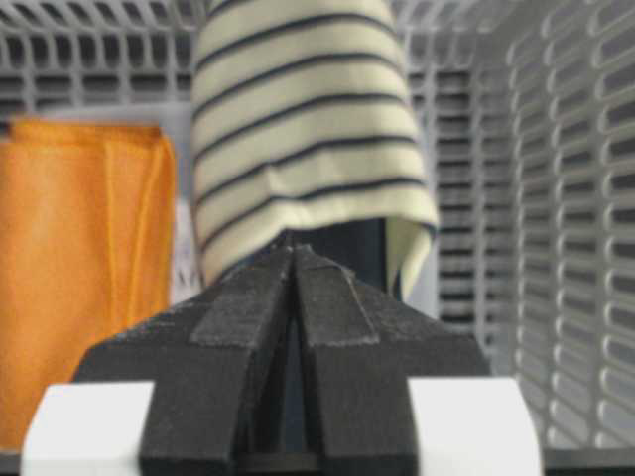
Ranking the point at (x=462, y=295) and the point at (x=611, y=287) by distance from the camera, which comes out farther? point at (x=462, y=295)
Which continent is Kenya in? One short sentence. Kenya is in Africa.
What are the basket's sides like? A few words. Perforated with rows of slots
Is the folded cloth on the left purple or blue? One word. Orange
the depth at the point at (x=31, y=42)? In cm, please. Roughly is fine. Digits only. 38
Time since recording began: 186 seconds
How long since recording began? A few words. 186 seconds
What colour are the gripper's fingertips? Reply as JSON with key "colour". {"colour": "white"}
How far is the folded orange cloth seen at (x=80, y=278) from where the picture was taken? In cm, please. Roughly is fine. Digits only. 31
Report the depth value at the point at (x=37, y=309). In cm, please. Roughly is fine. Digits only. 31
